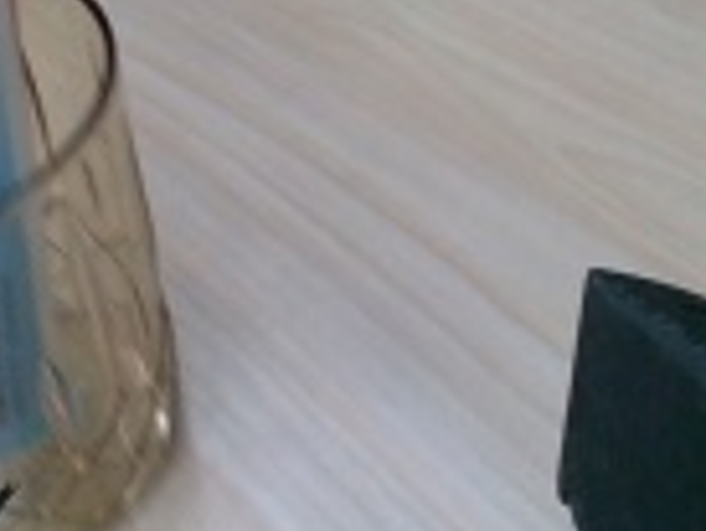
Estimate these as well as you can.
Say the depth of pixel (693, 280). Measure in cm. approx. 27.7 centimetres
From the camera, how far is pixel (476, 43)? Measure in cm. approx. 33.7 centimetres
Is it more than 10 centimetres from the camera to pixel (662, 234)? yes
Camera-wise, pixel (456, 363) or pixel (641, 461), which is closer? pixel (641, 461)
